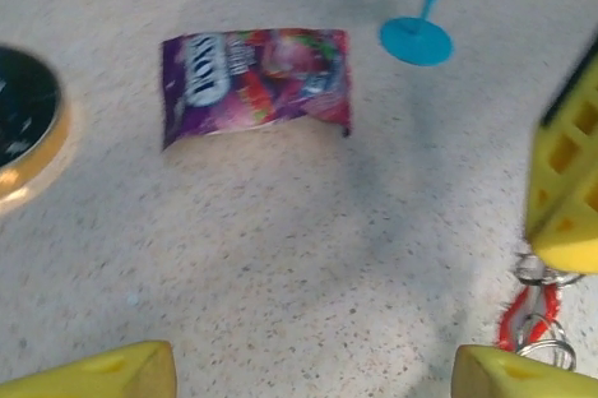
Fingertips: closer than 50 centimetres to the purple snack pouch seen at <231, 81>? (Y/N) Y.
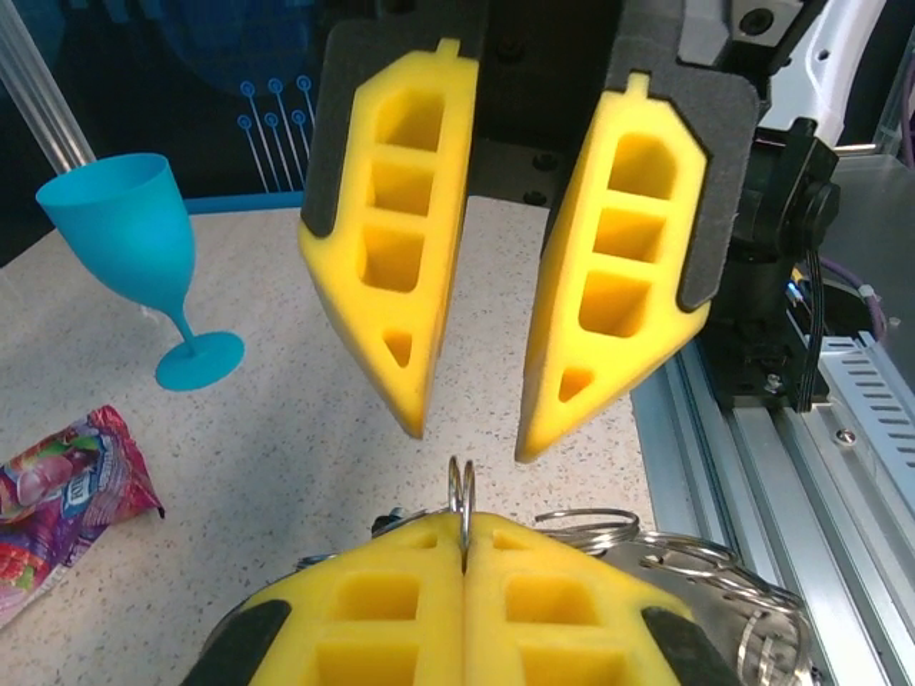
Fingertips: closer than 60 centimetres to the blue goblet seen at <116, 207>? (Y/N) Y.
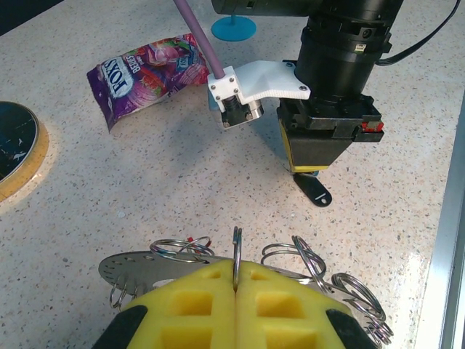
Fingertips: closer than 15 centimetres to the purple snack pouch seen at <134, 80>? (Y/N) N.
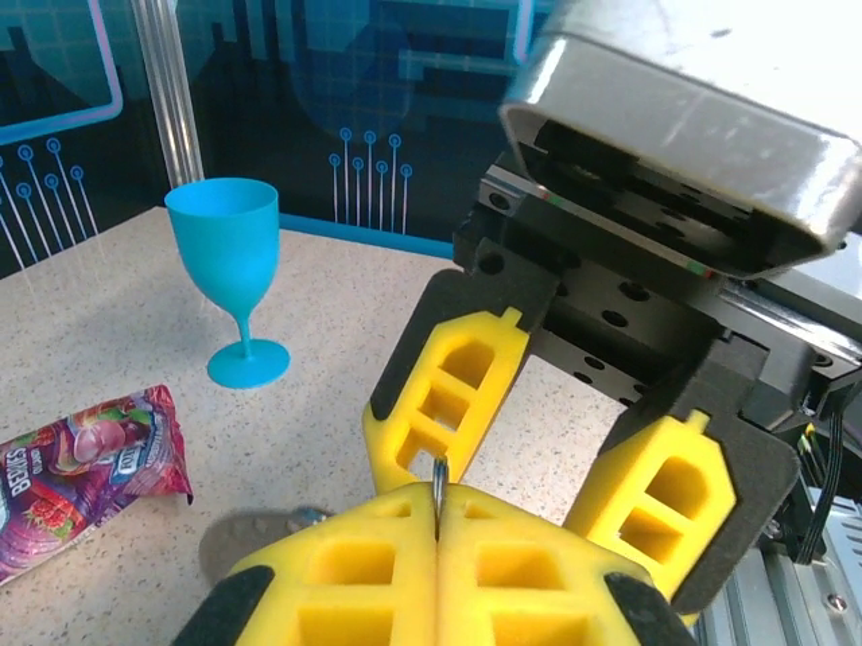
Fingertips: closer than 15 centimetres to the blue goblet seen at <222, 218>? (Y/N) N.
